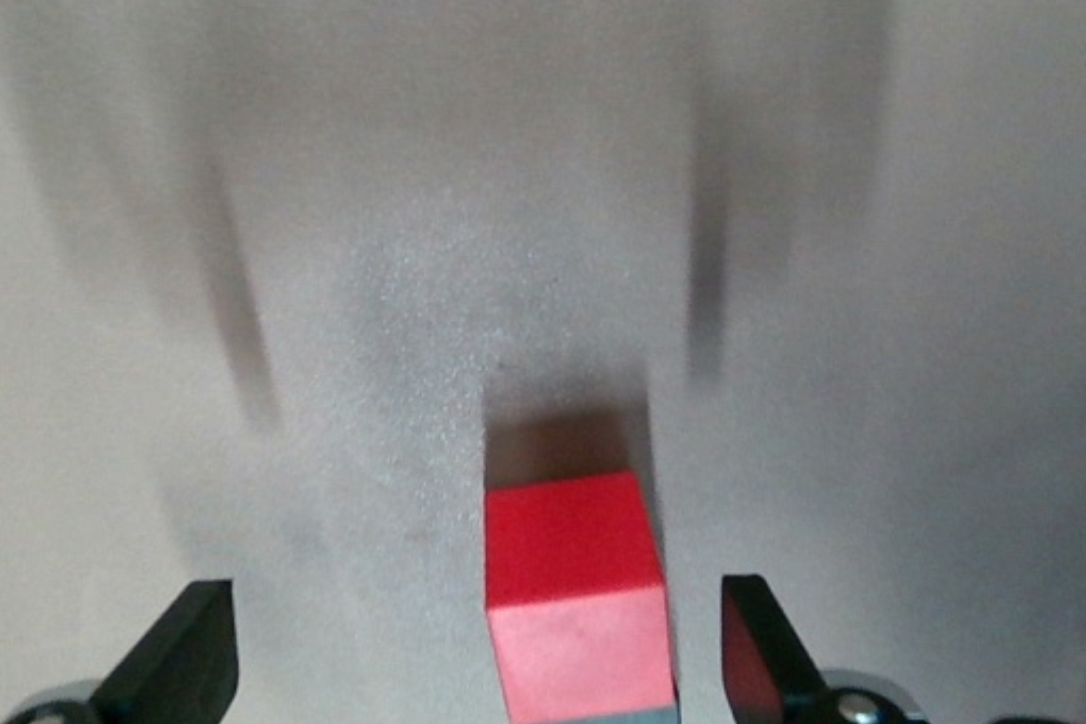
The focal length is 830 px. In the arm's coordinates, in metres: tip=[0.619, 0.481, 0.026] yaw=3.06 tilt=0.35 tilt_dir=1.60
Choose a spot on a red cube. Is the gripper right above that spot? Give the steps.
Red cube: at (576, 595)
Going straight down, the gripper lands at: (478, 585)
Error right in the picture ~ 0.019 m
Error up in the picture ~ 0.004 m
Picture right, in the arm's axes = (cos(yaw), sin(yaw)) = (cos(3.06), sin(3.06)) = (-0.997, 0.082)
Picture up, in the arm's axes = (-sin(yaw), cos(yaw)) = (-0.082, -0.997)
Move = error right * picture right + error up * picture up = 0.019 * (-0.997, 0.082) + 0.004 * (-0.082, -0.997) = (-0.019, -0.002) m
Target = tip + move = (0.619, 0.481) + (-0.019, -0.002) = (0.600, 0.479) m
Length of the move = sqrt((-0.019)**2 + (-0.002)**2) = 0.019 m
Lined up (within 0.02 m)? 0.019 < 0.02, so yes
